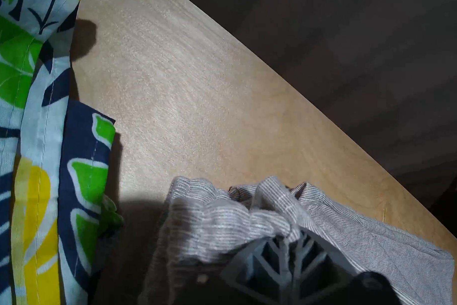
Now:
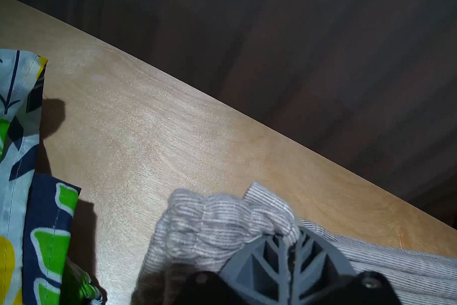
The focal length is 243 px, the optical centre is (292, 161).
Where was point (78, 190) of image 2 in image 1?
[112, 121]
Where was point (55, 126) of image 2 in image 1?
[85, 50]
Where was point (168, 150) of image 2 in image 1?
[195, 91]
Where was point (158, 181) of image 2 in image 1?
[183, 121]
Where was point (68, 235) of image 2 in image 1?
[106, 167]
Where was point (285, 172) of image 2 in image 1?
[298, 132]
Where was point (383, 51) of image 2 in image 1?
[413, 25]
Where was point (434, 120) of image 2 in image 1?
[442, 106]
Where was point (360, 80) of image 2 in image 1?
[383, 48]
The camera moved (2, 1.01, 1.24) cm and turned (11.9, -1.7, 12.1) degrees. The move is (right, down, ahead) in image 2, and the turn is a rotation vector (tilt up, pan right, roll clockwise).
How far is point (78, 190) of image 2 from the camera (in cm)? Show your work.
Same point in image 1: (112, 121)
Lens distortion: too large to triangulate
Depth by eye ~ 11.7 cm
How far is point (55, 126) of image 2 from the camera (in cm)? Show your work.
Same point in image 1: (85, 50)
Lens distortion: too large to triangulate
Depth by eye ~ 14.7 cm
